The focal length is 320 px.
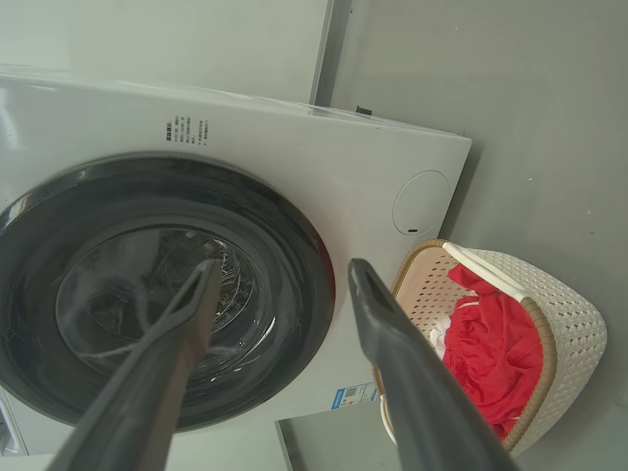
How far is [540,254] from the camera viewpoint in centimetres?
44.1

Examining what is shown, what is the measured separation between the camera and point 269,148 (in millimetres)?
425

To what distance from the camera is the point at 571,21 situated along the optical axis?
0.41 metres

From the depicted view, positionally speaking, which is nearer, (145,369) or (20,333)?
(145,369)

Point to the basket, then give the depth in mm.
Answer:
(577, 327), 311 mm

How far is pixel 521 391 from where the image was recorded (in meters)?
0.40

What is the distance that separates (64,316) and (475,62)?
0.74 meters

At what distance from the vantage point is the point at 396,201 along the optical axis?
52.2 centimetres

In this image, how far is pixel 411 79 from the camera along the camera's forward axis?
0.72 m

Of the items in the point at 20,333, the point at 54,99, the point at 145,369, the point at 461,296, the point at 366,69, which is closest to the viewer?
the point at 145,369

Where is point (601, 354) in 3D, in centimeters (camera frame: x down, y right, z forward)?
(12.5, 30.3, 33.3)

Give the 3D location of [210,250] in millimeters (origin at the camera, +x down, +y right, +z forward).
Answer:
(23, -159, 492)

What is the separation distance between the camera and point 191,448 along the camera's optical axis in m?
1.08

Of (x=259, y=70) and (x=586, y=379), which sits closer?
(x=586, y=379)

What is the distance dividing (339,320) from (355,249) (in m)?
0.14

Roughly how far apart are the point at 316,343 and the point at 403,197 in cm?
28.3

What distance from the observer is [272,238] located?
450mm

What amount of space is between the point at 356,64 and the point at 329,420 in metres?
1.12
